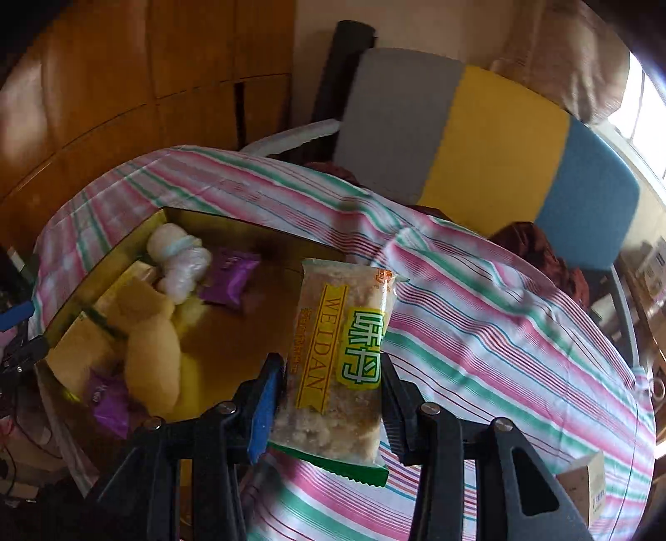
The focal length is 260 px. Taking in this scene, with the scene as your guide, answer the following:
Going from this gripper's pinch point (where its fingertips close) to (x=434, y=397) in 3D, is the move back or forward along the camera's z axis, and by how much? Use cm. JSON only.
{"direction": "forward", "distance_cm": 7.9}

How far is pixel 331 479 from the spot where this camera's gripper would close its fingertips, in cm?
11.2

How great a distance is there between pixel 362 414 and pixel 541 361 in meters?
0.306

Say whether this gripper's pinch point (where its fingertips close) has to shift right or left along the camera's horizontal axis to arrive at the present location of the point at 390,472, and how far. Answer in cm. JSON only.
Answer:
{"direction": "right", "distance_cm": 5.0}

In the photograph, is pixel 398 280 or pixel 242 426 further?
pixel 398 280

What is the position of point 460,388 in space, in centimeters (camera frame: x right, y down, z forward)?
(13.2, 9.7, 21.5)

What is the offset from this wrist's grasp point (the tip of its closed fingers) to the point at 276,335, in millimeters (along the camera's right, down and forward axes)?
(-50, 7, 111)

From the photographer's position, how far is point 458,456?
51 mm

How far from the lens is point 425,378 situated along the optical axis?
8.61 inches

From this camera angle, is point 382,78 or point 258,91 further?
point 258,91

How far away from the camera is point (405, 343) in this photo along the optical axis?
0.244m

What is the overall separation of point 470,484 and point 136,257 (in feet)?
1.512

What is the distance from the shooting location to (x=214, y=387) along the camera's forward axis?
201 mm

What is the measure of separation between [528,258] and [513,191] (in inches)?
12.84

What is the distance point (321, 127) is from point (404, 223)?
619 millimetres

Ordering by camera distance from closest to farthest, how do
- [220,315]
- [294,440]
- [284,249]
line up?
1. [294,440]
2. [220,315]
3. [284,249]

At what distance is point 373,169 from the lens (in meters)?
0.843

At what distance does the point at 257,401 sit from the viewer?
7.9cm

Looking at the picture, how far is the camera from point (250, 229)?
0.274 metres

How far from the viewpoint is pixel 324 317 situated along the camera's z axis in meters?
0.111

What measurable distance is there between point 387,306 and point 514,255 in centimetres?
37.6

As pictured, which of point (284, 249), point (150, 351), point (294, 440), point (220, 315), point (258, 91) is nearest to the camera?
point (294, 440)

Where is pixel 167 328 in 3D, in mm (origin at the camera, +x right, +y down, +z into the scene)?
(-128, 31, 174)

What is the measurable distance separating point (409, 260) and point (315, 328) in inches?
9.60

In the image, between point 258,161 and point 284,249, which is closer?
point 284,249

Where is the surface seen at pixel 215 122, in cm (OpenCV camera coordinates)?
(-48.2, -72.1, 85.1)

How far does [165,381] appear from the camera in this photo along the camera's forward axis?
0.161 metres
